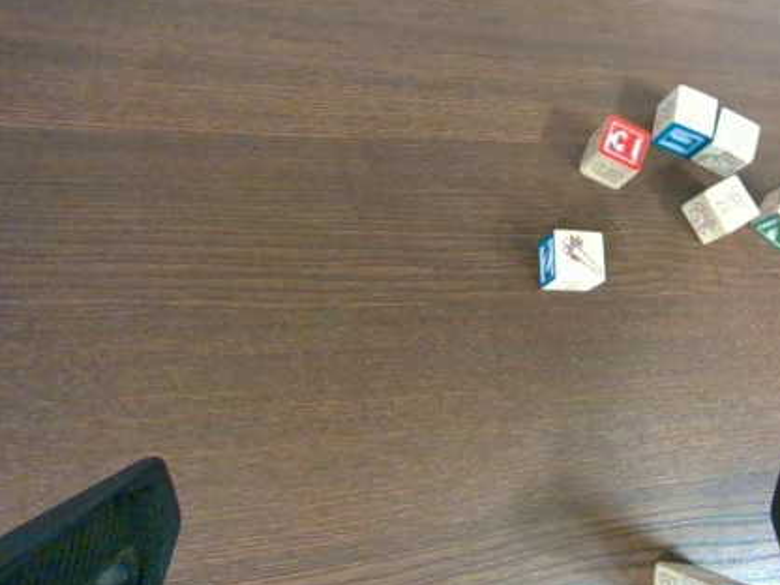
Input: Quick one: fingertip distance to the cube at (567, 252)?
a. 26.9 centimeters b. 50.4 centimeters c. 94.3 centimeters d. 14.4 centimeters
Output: a.
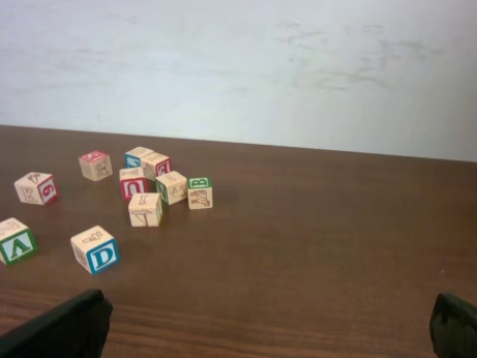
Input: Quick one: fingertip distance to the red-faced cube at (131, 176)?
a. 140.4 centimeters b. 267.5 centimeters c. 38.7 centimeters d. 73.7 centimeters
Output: c.
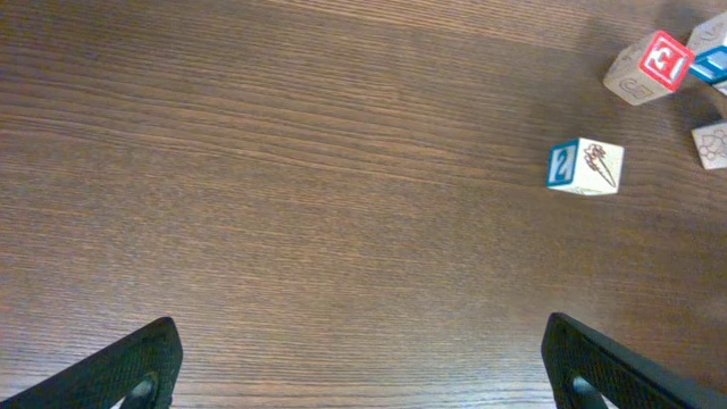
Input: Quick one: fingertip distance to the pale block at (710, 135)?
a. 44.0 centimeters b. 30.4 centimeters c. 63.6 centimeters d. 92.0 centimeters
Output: b.
